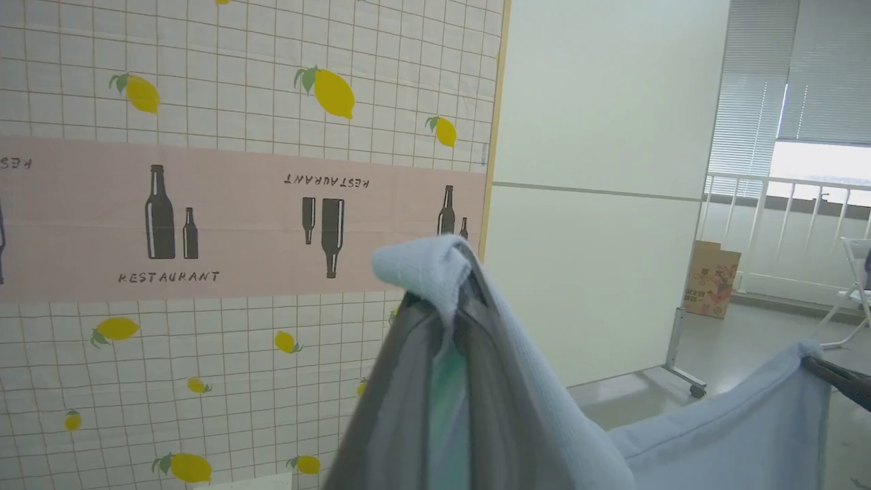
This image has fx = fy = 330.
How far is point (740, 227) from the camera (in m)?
2.964
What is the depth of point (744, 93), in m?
2.803
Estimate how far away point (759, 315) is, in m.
2.539
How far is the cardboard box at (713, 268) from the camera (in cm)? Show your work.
Physical size ≈ 55.1 cm
Opposite edges: (704, 314), (718, 243)
Size in pixels = √((718 - 704)² + (314 - 243)²) = 72 px
Distance from the camera = focal length · physical size / size in pixels = 330 · 55.1 / 72 = 252.5 cm
